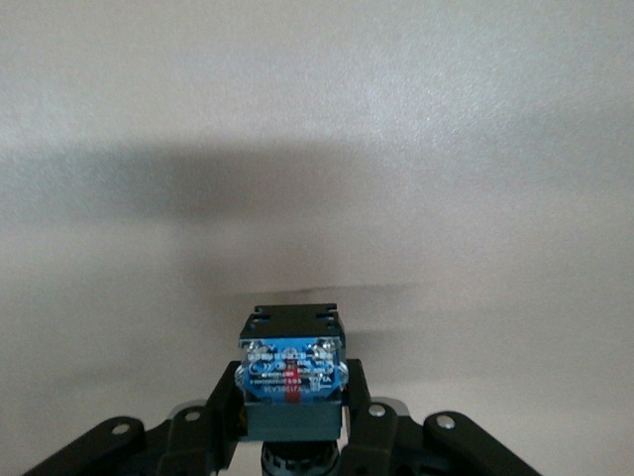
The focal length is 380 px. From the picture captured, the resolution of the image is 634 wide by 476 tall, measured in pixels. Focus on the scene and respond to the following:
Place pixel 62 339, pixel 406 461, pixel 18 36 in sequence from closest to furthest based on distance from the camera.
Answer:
pixel 406 461 < pixel 18 36 < pixel 62 339

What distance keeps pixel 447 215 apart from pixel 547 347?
3.10 inches

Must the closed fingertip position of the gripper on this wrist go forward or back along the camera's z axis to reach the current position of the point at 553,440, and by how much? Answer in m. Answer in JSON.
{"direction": "forward", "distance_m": 0.020}

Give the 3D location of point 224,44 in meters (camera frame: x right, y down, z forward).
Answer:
(-0.035, -0.071, 0.139)

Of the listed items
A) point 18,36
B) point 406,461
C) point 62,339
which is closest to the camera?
point 406,461

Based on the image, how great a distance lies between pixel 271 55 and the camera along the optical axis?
0.459ft

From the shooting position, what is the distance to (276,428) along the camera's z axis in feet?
0.403

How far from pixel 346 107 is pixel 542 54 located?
75 mm

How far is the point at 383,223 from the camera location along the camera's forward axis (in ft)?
0.513

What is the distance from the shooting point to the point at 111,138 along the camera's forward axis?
14.6 centimetres

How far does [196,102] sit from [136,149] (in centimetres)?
3.0

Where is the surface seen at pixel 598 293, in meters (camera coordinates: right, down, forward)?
(0.121, 0.023, 0.165)

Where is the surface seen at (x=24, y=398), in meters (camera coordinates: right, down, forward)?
(-0.134, 0.072, 0.173)

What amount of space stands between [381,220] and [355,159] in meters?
0.027

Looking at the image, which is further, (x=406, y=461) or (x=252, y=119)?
(x=252, y=119)

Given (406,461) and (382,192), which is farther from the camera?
(382,192)

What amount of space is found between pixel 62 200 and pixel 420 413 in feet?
0.592

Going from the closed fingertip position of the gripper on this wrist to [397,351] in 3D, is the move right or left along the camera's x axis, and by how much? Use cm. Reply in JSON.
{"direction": "right", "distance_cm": 4.6}

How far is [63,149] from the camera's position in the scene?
0.147 meters

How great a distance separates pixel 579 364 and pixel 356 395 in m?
0.116

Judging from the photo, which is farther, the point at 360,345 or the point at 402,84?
the point at 360,345

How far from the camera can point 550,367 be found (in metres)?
0.174

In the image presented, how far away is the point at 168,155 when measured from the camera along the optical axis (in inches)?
5.84

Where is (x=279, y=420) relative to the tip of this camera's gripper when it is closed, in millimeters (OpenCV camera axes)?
(-2, -2, -42)

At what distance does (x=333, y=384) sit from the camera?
0.121 meters

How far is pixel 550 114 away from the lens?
0.480 ft

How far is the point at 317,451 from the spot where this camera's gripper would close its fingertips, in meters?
0.039
